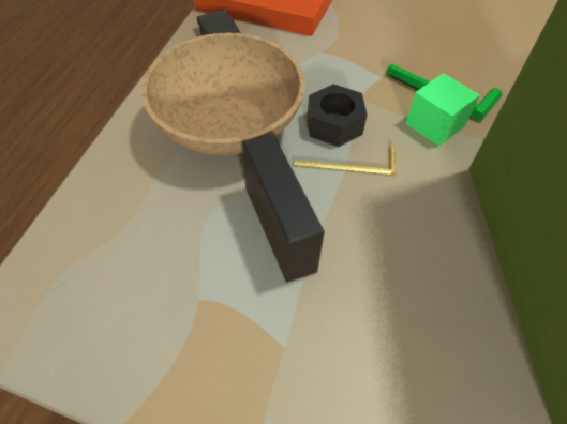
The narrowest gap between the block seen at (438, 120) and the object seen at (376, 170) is 20 mm.
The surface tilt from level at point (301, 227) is 0°.
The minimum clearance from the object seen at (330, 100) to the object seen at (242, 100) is 10 mm.
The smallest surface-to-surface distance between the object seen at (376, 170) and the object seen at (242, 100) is 18 mm.
